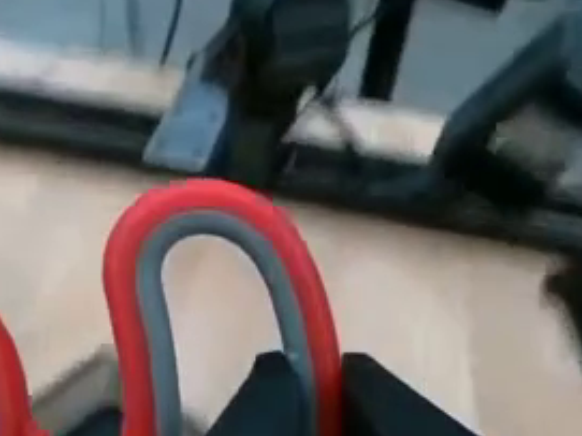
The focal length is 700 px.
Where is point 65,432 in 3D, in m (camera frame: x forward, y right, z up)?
(0.352, -0.118, -0.113)

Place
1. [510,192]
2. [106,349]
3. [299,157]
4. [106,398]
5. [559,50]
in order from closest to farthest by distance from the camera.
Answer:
1. [559,50]
2. [510,192]
3. [106,398]
4. [106,349]
5. [299,157]

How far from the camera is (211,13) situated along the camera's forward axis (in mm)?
2862

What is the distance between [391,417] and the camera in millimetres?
81

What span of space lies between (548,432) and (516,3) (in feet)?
1.982

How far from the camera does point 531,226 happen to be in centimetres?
53.4

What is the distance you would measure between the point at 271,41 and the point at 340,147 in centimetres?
13.7

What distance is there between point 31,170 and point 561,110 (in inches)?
18.34

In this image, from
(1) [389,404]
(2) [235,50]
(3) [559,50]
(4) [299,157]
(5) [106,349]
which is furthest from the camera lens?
(4) [299,157]

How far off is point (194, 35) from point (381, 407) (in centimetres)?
276.6

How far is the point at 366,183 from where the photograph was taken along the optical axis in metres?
0.543

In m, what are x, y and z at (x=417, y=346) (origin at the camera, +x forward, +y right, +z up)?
(0.445, 0.080, -0.082)

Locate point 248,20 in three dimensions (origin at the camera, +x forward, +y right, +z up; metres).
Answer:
(0.471, -0.030, 0.131)

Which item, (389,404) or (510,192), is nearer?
(389,404)

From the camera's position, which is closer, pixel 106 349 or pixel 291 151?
pixel 106 349

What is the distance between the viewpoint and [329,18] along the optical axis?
475mm

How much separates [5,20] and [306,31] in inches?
99.46

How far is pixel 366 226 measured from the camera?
0.534 metres

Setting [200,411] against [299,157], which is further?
[299,157]

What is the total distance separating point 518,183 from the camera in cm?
17.3

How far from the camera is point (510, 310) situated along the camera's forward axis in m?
0.484

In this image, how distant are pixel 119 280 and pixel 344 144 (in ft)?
1.613

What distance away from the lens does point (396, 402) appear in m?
0.086
